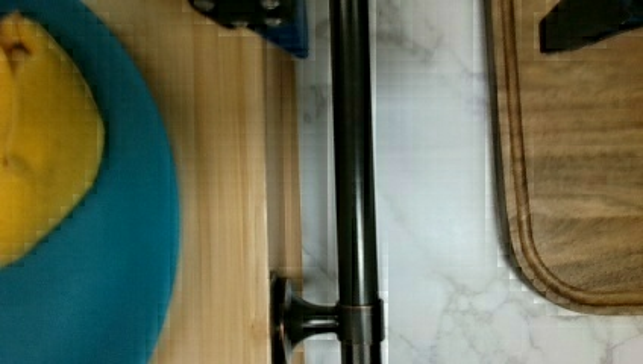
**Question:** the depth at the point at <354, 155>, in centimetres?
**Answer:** 24.3

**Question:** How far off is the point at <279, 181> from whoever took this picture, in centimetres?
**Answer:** 29.3

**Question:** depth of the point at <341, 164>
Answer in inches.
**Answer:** 9.6

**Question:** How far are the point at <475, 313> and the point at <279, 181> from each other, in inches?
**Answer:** 6.4

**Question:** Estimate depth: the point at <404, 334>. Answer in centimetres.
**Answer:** 32.6

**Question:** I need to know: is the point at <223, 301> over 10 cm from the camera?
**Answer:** Yep.

